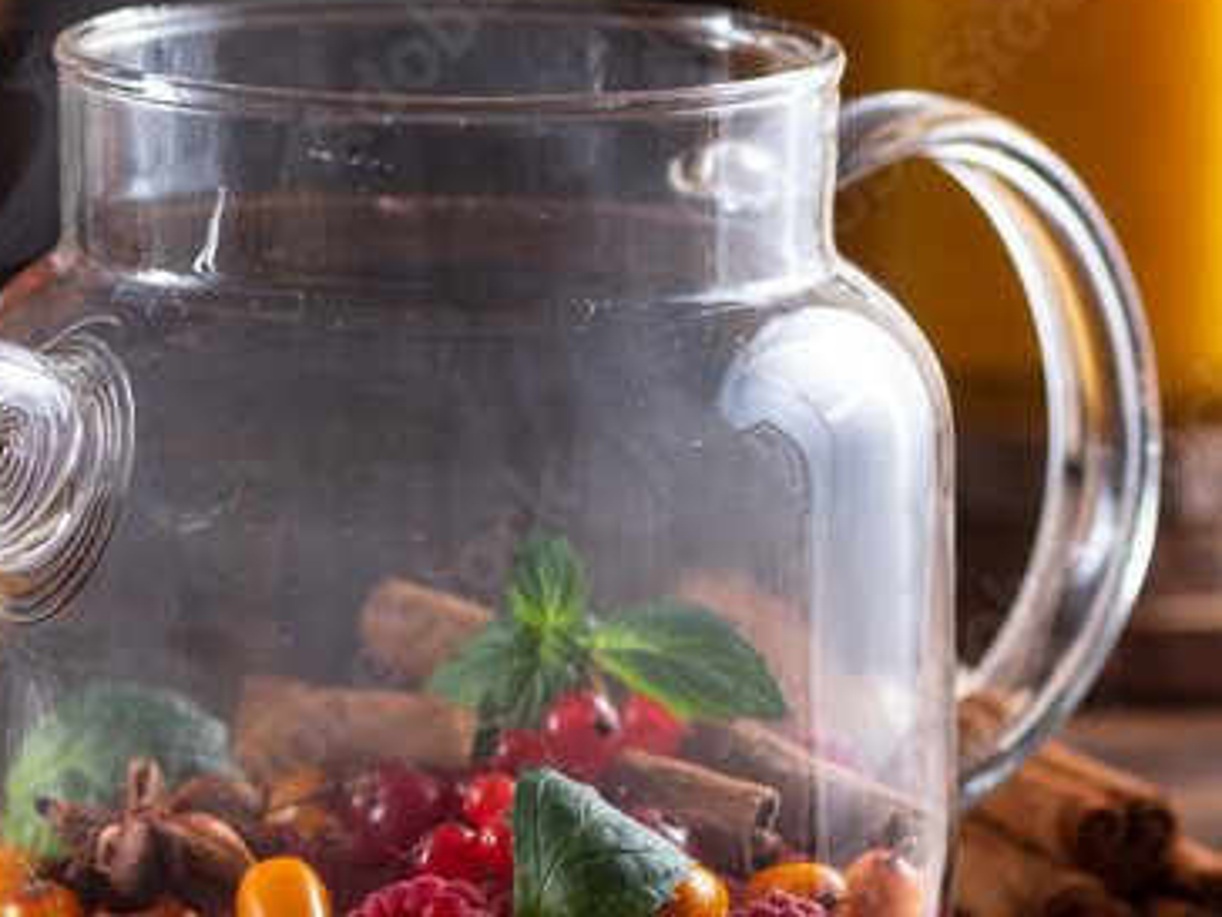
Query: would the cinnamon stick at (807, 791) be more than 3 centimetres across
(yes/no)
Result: no
